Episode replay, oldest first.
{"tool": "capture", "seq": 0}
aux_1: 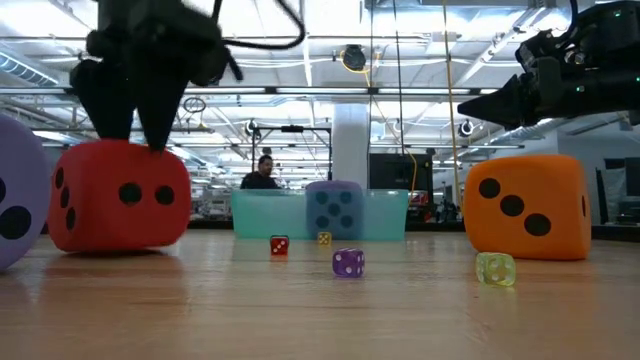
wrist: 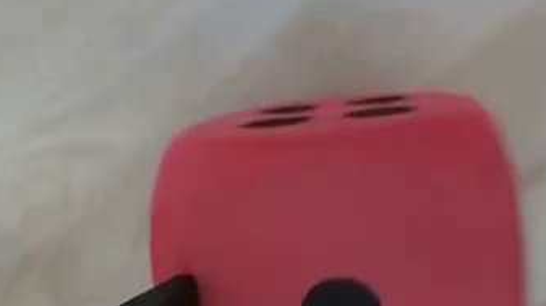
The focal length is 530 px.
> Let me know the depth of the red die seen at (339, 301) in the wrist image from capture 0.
98mm
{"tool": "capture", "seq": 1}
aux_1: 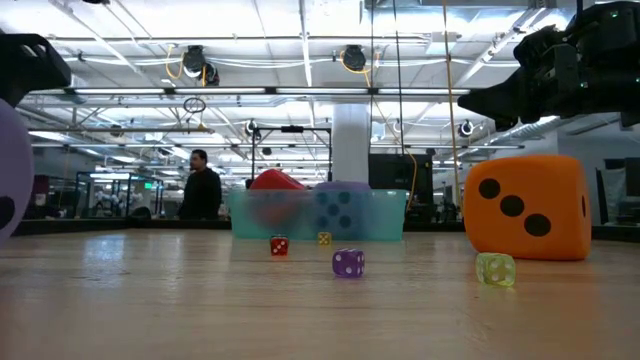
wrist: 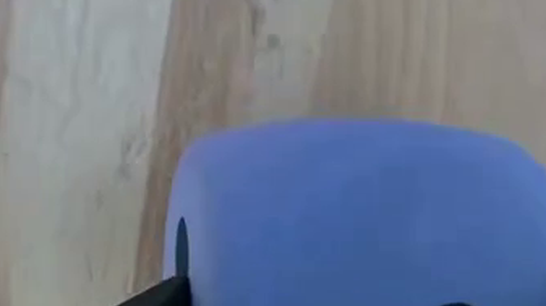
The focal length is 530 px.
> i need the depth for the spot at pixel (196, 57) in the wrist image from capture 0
177mm
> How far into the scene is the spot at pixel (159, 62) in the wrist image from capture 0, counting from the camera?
178mm
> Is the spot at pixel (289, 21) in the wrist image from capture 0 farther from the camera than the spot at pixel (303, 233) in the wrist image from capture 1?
yes
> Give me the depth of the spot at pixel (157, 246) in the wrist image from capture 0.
105mm
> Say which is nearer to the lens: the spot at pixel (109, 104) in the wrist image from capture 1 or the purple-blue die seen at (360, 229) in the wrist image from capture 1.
the purple-blue die seen at (360, 229) in the wrist image from capture 1
